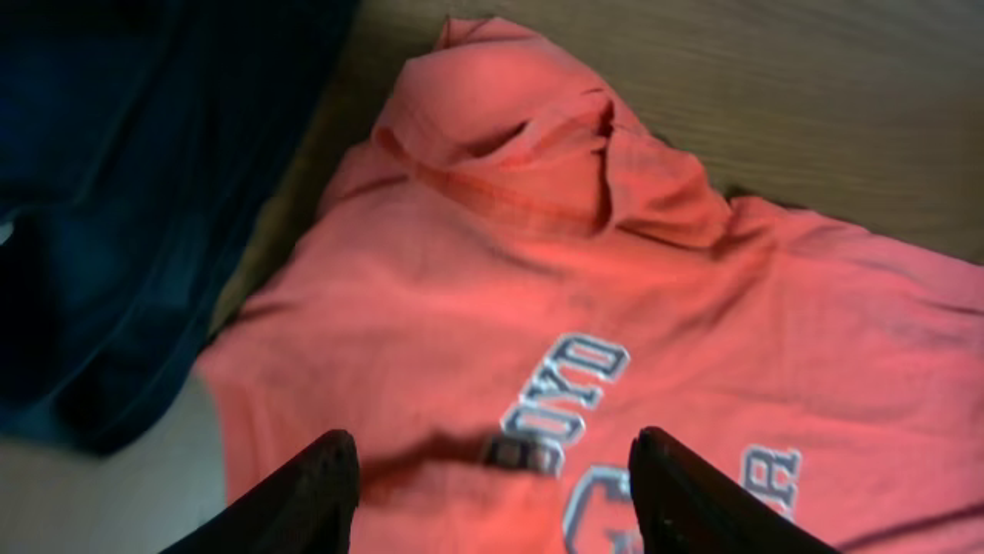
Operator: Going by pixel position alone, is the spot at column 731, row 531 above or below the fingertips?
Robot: below
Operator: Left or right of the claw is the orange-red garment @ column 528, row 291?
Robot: right
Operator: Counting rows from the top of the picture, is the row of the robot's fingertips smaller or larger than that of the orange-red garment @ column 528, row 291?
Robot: larger
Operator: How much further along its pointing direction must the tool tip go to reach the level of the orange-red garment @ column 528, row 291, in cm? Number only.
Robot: 16.1
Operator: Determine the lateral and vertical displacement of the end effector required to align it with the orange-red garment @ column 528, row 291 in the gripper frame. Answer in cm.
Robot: 1.8 right / 4.9 down
